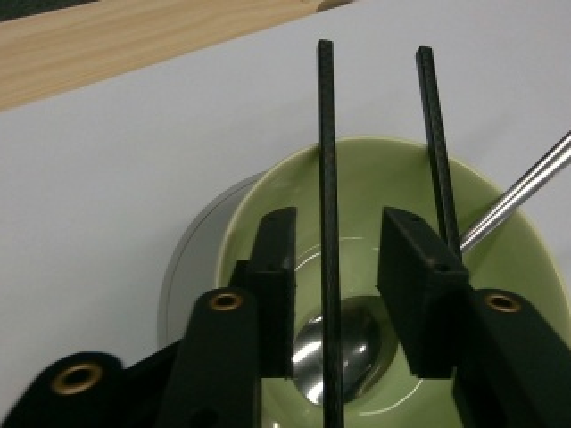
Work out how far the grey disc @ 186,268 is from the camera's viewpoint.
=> Around 18.3 cm.
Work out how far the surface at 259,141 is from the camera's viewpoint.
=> Around 22.5 cm.
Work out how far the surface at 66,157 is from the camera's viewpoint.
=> Around 20.4 cm.
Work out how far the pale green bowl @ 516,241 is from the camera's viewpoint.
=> Around 14.6 cm.
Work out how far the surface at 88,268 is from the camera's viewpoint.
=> Around 18.0 cm.
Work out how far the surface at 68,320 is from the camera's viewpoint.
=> Around 16.9 cm.
